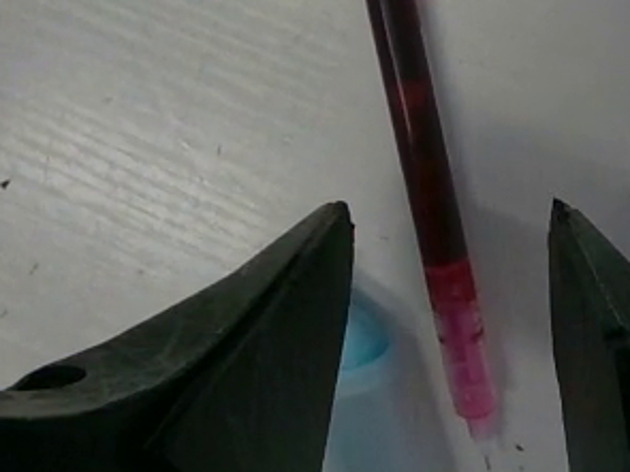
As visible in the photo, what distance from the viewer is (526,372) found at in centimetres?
17.6

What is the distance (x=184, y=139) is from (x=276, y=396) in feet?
0.275

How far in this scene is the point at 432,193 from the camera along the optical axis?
16.1 centimetres

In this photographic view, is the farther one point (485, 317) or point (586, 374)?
point (485, 317)

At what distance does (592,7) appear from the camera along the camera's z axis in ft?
0.488

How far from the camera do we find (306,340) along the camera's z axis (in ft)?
0.391

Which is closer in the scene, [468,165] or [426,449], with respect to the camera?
[468,165]

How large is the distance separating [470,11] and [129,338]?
93mm

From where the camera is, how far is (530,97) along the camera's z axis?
6.18 inches

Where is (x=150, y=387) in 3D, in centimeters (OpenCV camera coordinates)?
(-1.3, 1.2, 7.7)

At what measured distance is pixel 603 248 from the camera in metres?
0.114

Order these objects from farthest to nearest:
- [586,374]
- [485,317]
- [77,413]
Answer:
1. [485,317]
2. [586,374]
3. [77,413]

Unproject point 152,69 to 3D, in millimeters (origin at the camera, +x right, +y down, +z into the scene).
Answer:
(-32, -33, 172)

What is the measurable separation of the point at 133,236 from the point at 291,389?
3.28 inches

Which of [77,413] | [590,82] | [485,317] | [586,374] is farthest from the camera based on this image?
[485,317]

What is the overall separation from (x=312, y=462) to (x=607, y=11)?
9.4 centimetres

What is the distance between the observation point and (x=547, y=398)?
0.580 feet

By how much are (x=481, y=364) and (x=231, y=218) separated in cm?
5.9

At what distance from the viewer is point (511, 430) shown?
18.1 cm

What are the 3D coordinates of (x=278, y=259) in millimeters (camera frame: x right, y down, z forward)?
(-5, 3, 118)

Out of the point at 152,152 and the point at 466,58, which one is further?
the point at 152,152

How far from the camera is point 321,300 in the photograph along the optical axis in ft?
0.422

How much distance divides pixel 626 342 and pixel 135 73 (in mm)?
120
